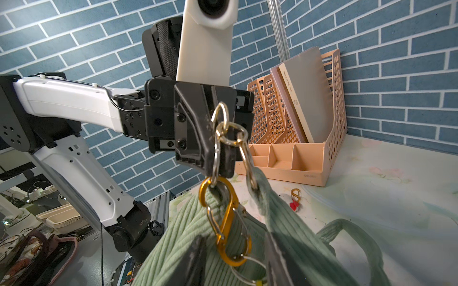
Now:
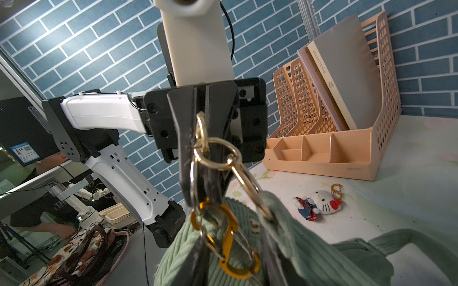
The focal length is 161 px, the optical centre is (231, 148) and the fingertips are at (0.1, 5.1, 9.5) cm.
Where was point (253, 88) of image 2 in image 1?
[244, 98]
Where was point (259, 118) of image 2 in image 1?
[246, 123]
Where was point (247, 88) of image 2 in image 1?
[239, 97]
